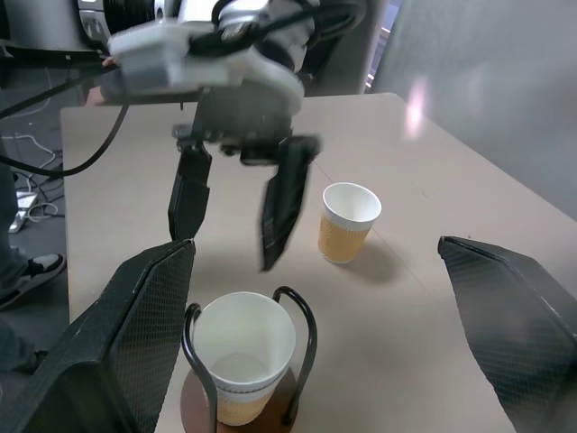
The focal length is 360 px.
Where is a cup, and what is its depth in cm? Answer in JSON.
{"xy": [352, 207], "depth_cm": 45.2}
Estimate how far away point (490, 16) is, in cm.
86.1
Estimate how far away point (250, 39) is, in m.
0.155
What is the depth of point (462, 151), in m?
0.807
